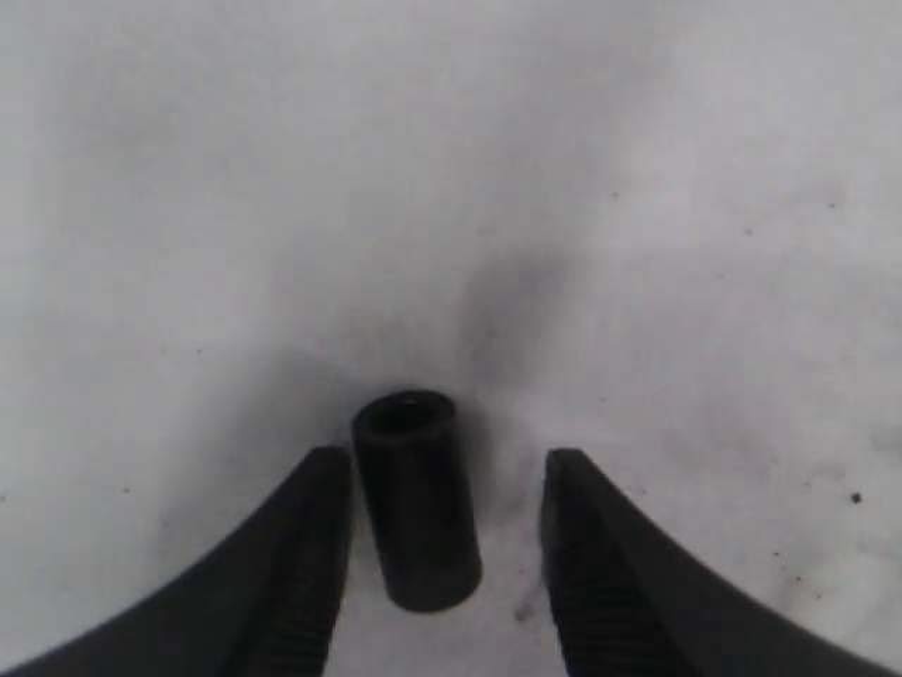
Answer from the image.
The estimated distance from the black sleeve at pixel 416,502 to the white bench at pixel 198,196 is 0.061 meters.
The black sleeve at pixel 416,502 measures 0.018 meters across.
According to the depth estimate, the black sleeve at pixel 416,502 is 0.111 meters from the camera.
